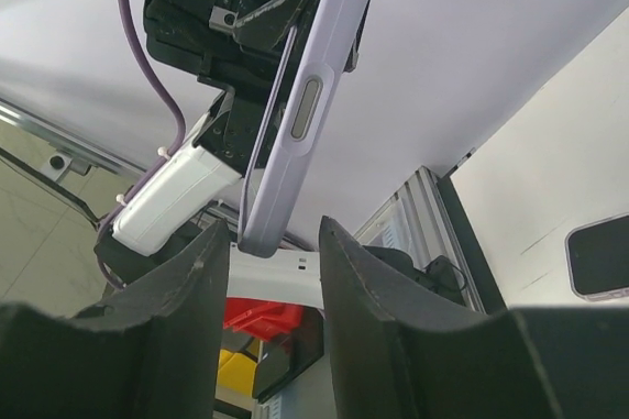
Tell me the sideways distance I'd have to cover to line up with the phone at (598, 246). I'd say 309 mm right.
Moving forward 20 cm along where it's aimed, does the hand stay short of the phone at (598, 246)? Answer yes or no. No.
